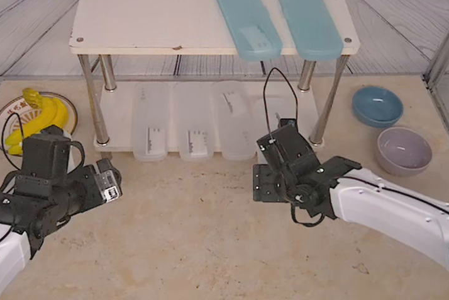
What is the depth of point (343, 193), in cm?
61.4
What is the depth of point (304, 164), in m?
0.712
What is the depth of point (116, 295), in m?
0.878
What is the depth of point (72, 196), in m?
0.709
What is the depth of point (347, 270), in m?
0.907
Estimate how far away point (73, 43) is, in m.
0.816
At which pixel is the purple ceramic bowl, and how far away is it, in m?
(403, 152), 1.051 m
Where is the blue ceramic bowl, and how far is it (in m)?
(376, 106), 1.148 m
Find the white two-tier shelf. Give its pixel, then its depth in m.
(165, 75), 1.272 m
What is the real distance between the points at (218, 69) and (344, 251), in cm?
55.1
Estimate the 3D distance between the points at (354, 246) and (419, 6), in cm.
58.8
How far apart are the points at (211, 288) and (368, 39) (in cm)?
72.5
